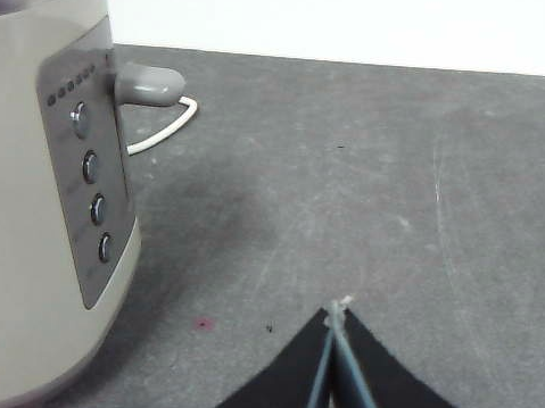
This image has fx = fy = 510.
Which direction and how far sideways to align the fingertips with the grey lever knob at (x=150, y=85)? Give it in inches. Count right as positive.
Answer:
-3.5
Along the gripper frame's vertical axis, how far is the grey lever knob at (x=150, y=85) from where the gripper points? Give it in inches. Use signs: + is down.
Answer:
-1.7
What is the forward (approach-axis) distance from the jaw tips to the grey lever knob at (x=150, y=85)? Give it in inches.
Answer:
5.2
